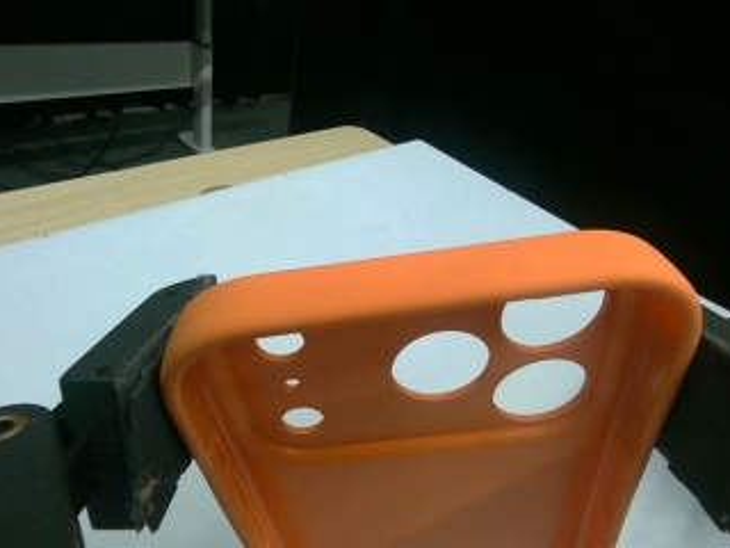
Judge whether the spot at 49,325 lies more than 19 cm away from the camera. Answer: yes
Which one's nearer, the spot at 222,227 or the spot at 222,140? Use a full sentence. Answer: Of the spot at 222,227 and the spot at 222,140, the camera is closer to the spot at 222,227.
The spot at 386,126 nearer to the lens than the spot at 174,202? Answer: no
